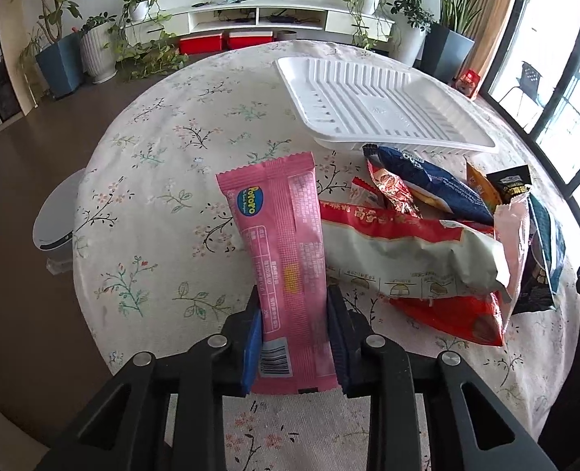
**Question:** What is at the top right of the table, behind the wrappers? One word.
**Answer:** Tray

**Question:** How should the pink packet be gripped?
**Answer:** Close the fingers gently on its long sides so the contents aren't crushed.

**Question:** I need to know: is the long pink wafer pack located at (281, 253) over 2 inches from the camera? (yes/no)
**Answer:** Yes

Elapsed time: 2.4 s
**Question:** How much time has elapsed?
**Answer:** 2.4 seconds have elapsed.

**Question:** What's the length of the vector from the point located at (409, 253) to the long pink wafer pack located at (281, 253)? Reply in plain English.
**Answer:** Measured in 3D, the distance from the point located at (409, 253) to the long pink wafer pack located at (281, 253) is 2.9 inches.

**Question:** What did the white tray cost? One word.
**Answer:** Unknown

